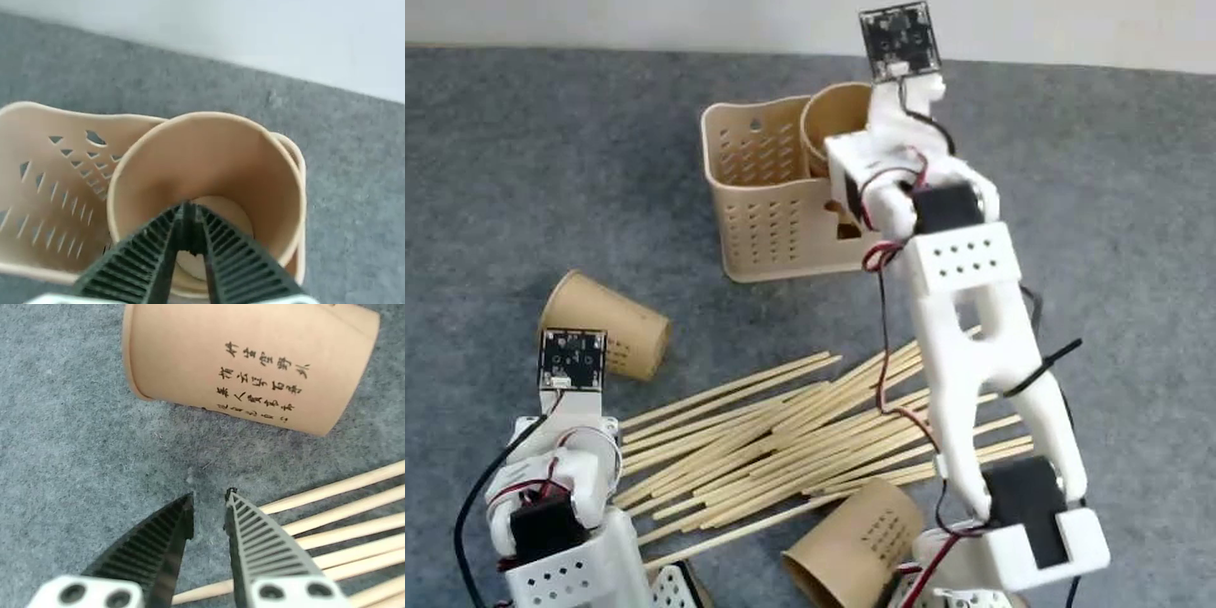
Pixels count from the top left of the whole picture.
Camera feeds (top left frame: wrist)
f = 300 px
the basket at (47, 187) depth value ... 19cm
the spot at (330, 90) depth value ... 34cm
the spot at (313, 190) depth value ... 29cm
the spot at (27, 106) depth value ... 15cm
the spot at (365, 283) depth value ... 25cm
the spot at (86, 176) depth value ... 22cm
